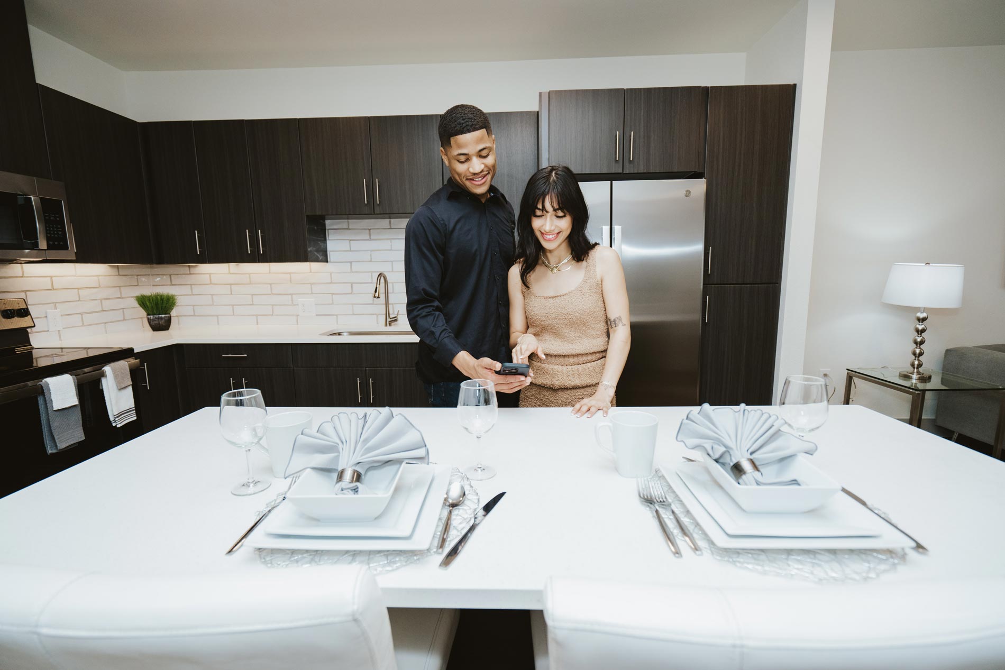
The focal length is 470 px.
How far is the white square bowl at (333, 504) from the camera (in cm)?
74.9
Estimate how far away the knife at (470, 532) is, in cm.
76.2
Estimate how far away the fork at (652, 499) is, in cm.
85.9
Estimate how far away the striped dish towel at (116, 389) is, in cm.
233.0
